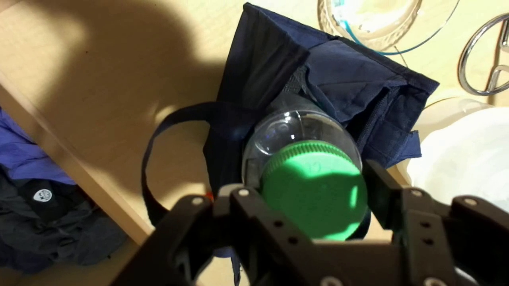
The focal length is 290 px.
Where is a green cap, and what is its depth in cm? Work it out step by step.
Pixel: (313, 185)
Endpoints: (275, 154), (360, 221)
Size in pixels = √((360 - 275)² + (221 - 154)²) = 108 px
True size ≈ 5.7 cm
Distance = focal length × true size / size in pixels = 290 × 5.7 / 108 = 15.3 cm
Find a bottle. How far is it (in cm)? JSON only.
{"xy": [301, 158], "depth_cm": 14.5}
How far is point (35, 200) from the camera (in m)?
0.68
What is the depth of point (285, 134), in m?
0.18
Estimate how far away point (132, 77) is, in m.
0.42
